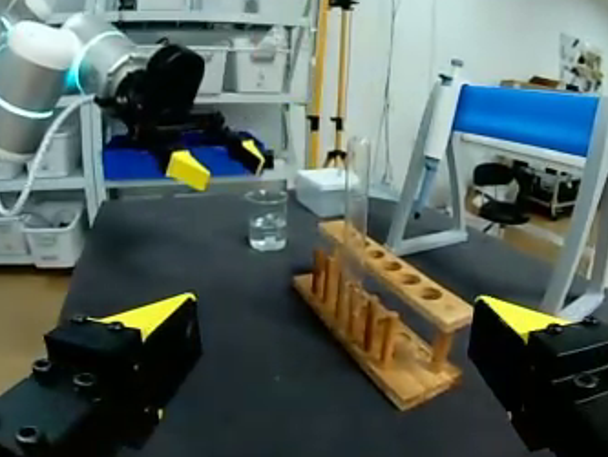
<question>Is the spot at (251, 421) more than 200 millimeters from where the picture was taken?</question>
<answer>yes</answer>
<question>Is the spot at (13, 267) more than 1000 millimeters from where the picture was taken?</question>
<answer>yes</answer>
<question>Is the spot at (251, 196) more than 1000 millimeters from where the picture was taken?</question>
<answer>no</answer>
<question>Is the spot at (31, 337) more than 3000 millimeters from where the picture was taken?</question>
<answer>no</answer>
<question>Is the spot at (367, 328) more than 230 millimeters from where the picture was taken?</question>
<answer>yes</answer>
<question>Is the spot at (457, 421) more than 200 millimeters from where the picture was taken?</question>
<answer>yes</answer>
